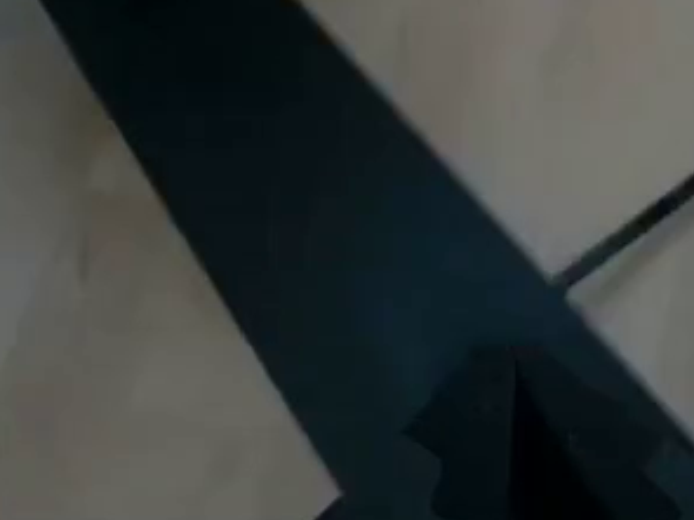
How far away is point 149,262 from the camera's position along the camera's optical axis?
0.764 ft

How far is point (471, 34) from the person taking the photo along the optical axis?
23.4cm

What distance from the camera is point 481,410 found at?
0.263 feet

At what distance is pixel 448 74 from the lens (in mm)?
230

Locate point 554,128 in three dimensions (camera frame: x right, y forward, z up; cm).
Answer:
(5.9, 21.0, 3.7)

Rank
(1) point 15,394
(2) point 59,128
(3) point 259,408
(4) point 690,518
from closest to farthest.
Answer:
(4) point 690,518
(3) point 259,408
(1) point 15,394
(2) point 59,128

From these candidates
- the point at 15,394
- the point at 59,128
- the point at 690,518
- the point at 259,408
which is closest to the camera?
the point at 690,518

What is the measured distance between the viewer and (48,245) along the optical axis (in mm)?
251

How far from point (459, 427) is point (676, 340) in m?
0.115

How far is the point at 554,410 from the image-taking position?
79 mm

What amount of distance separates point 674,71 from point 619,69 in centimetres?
1.5

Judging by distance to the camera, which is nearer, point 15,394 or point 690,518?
point 690,518

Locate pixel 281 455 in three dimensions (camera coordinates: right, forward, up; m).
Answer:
(-0.016, 0.192, -0.048)

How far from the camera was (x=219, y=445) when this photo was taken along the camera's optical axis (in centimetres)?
20.0

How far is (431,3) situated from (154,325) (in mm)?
132

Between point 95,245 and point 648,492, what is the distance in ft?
0.688

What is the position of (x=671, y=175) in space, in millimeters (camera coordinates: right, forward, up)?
(85, 189, 22)

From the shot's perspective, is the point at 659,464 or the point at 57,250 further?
the point at 57,250

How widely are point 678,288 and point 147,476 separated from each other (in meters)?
0.142

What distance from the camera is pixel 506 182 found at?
207mm

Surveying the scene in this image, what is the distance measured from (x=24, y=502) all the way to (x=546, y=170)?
6.53 inches

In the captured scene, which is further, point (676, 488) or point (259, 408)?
point (259, 408)

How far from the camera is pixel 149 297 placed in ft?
0.748
